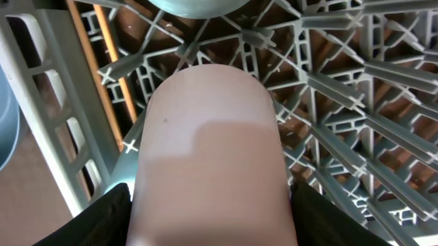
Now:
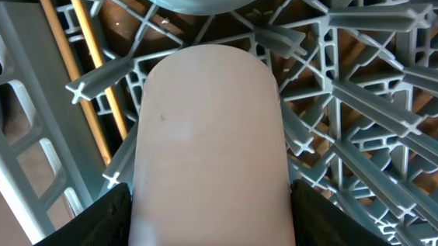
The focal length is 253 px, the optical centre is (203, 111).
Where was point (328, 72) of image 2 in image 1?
[303, 65]
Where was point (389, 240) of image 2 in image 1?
[362, 213]
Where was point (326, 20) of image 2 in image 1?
[299, 23]
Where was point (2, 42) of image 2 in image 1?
[44, 40]
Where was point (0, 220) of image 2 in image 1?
[22, 199]
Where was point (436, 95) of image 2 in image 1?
[391, 84]
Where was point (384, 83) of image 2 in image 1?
[349, 74]
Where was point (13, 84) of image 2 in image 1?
[49, 73]
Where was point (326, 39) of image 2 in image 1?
[300, 38]
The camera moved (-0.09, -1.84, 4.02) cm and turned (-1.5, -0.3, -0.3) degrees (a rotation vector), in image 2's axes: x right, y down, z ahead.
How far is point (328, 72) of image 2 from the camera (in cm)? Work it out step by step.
Same point in image 1: (303, 65)
Lens distortion: small
Without the rotation = (303, 65) rotated by (1.5, 0.3, 0.3) degrees = (305, 59)
Parallax in x = 305 - 328 = -23 px
Pixels from centre = 305 - 203 = 102 px
Depth = (focal length * move right - pixels from centre * move ahead) / parallax = (253 * (-0.09) - 102 * 4.02) / (-23) = (-22.77 - 410.04) / (-23) = -432.81 / (-23) = 18.8 cm
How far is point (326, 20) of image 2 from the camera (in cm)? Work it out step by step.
Same point in image 1: (299, 23)
Lens distortion: small
Without the rotation = (299, 23) rotated by (1.5, 0.3, 0.3) degrees = (302, 16)
Parallax in x = 302 - 326 = -24 px
Pixels from centre = 302 - 203 = 99 px
Depth = (focal length * move right - pixels from centre * move ahead) / parallax = (253 * (-0.09) - 99 * 4.02) / (-24) = (-22.77 - 397.98) / (-24) = -420.75 / (-24) = 17.5 cm
